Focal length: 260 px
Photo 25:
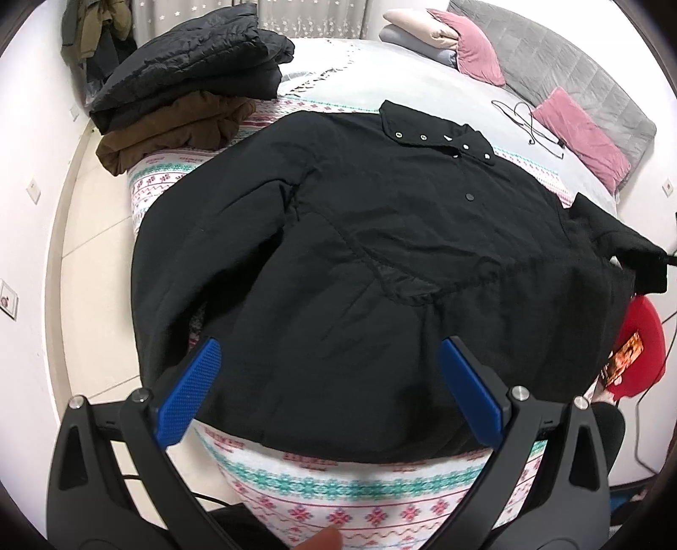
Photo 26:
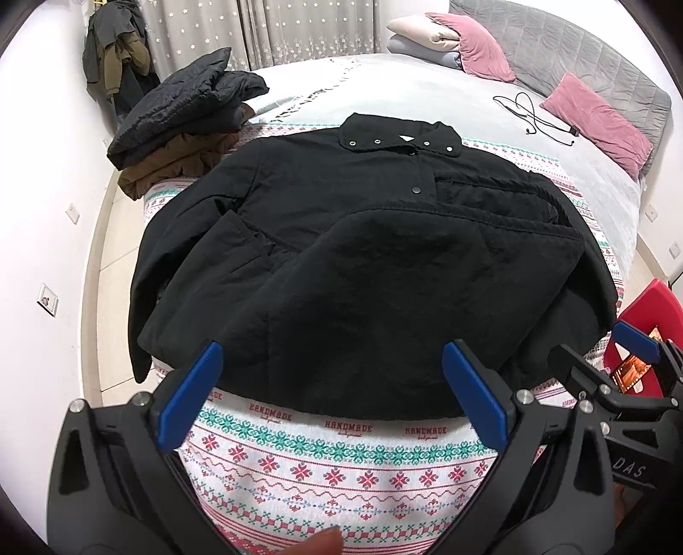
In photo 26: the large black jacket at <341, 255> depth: 14.9 centimetres
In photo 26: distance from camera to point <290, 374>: 16.1 centimetres
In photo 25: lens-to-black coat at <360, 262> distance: 18.6 centimetres
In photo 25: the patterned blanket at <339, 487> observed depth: 13.4 centimetres
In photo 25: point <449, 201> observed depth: 31.8 centimetres
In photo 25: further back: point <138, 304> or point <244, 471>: point <138, 304>
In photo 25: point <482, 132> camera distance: 59.0 centimetres
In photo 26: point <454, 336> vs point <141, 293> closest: point <454, 336>
